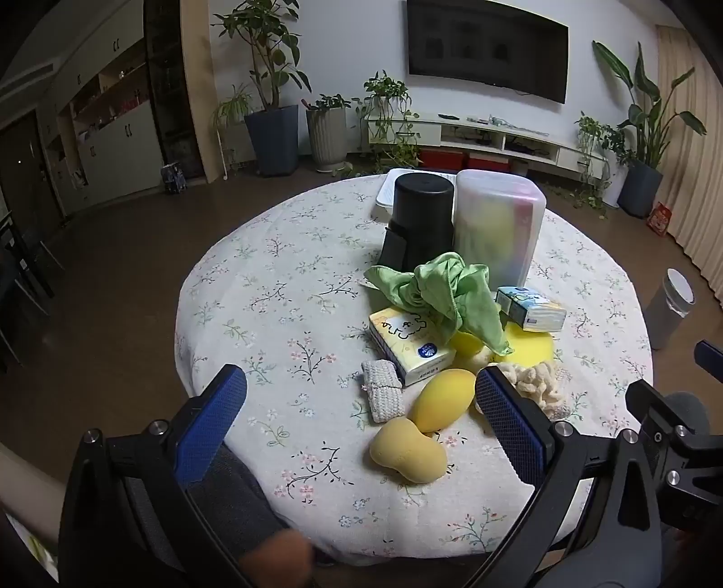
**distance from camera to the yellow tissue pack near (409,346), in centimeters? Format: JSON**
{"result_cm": 23.4}

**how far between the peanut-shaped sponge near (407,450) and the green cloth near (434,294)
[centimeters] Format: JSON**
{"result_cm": 12.2}

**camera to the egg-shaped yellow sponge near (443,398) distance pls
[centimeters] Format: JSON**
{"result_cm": 19.1}

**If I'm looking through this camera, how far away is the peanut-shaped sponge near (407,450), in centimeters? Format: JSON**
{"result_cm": 16.2}

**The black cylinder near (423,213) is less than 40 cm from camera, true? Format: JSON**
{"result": true}

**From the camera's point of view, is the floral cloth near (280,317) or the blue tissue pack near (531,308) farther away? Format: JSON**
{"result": "floral cloth"}

